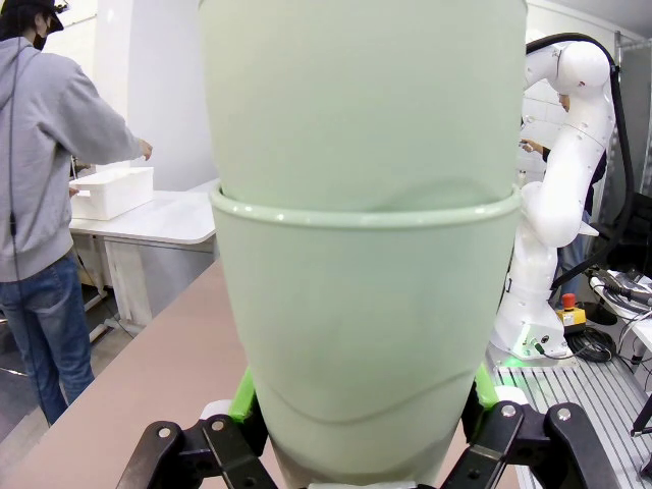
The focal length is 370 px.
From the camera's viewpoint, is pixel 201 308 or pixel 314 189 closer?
pixel 314 189

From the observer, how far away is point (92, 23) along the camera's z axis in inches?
83.14

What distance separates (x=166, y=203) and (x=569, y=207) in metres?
1.437

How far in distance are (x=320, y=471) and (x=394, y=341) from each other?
0.175 feet

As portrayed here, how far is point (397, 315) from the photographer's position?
0.226ft

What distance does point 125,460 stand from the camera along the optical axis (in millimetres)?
345

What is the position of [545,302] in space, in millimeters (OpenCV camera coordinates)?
(524, 122, 776)

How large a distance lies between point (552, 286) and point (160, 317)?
2.846 ft

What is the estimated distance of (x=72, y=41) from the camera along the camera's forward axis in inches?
85.25

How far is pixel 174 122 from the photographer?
2.224 m

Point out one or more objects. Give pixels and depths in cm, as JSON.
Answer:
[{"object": "held mint cups", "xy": [367, 307], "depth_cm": 6.8}, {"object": "white basket", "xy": [113, 193], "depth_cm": 122.9}]

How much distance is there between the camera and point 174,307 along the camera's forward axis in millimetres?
684

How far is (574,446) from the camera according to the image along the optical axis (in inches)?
2.64

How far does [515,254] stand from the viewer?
783mm

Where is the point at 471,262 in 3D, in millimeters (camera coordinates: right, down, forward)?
(27, 2, 67)

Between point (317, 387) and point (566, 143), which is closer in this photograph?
point (317, 387)

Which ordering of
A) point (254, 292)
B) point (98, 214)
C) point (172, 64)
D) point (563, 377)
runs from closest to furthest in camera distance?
point (254, 292), point (563, 377), point (98, 214), point (172, 64)

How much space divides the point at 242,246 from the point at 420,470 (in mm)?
86
